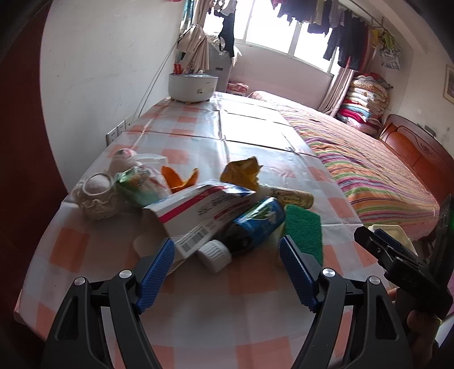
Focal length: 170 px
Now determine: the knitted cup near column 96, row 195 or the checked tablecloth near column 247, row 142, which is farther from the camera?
That's the checked tablecloth.

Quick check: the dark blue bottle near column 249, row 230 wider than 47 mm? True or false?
false

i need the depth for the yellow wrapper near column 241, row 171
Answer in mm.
That's 252 mm.

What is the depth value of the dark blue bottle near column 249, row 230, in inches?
About 6.9 in.

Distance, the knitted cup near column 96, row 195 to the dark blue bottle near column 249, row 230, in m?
Close to 0.182 m.

